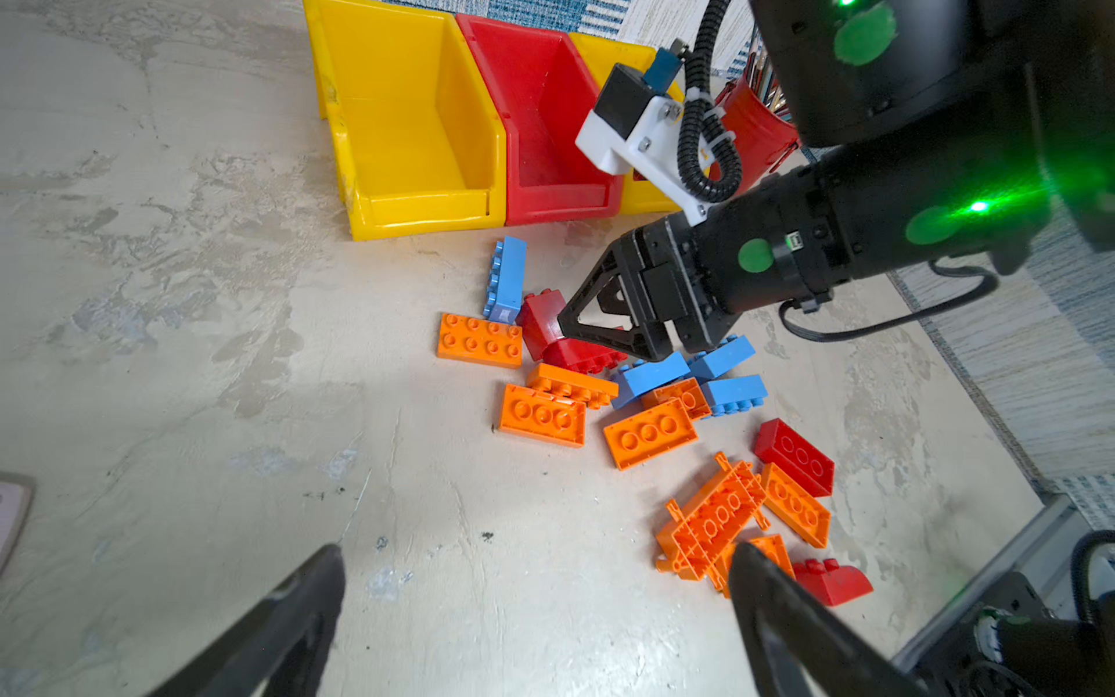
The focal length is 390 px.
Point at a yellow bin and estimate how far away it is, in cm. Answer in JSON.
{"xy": [404, 103], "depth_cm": 38.4}
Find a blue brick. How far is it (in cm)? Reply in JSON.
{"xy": [509, 259], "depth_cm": 31.1}
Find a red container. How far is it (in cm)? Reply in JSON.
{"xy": [536, 74], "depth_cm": 41.8}
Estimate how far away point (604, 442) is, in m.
0.308
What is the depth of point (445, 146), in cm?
38.0
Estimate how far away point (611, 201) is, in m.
0.373
